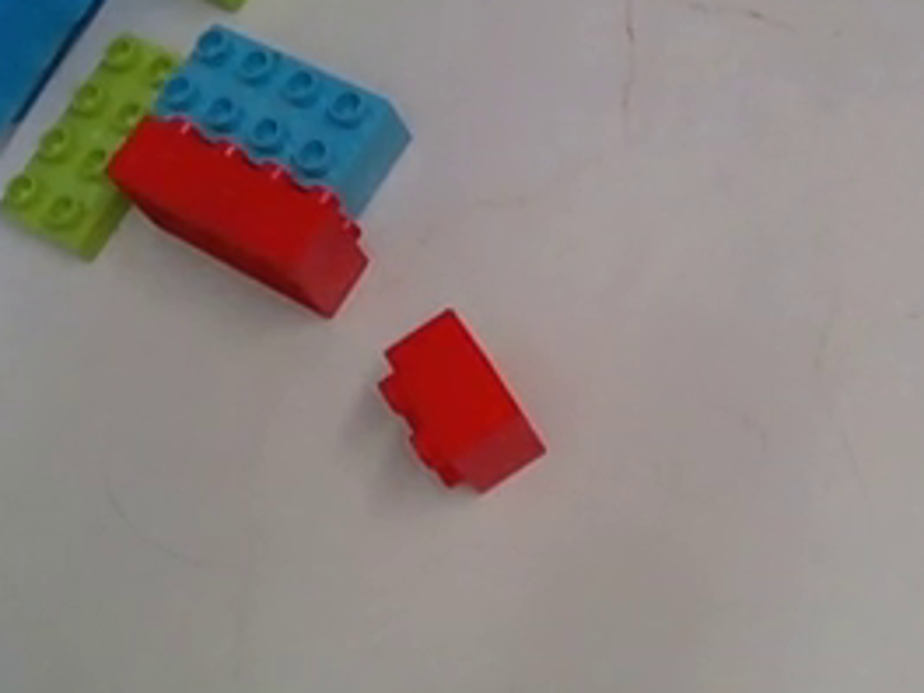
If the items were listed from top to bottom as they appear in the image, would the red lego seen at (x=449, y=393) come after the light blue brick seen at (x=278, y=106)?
yes

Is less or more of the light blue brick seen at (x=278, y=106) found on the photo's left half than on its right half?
more

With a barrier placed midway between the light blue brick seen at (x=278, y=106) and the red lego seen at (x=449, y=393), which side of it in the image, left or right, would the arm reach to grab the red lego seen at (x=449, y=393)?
right

